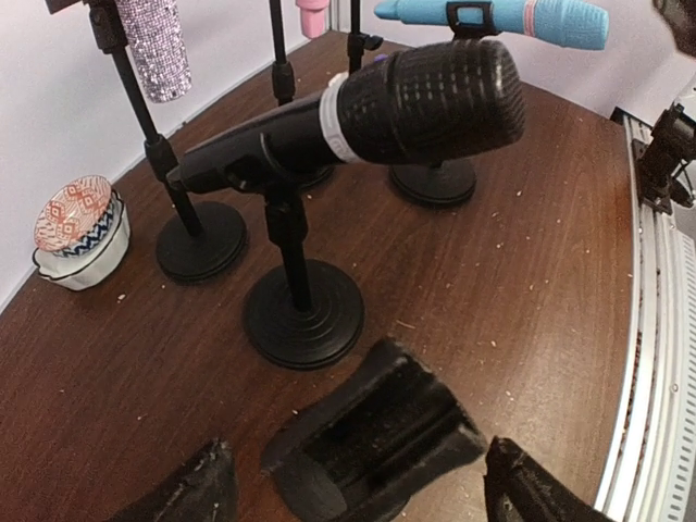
On a mirror-reversed display of this view, which side of the black microphone at (x=438, y=102) would the blue microphone at (x=576, y=24) show up on, left or right?
=> left
Suppose a depth sensor read the blue microphone at (x=576, y=24) as exactly as far away as the black microphone at (x=438, y=102), and the reading for the black microphone at (x=438, y=102) was accurate. Was the reading for the blue microphone at (x=576, y=24) too high or too low?
=> too low
Excluding the object nearer the right edge of the view, which one remains, the black microphone at (x=438, y=102) or the blue microphone at (x=576, y=24)?
=> the black microphone
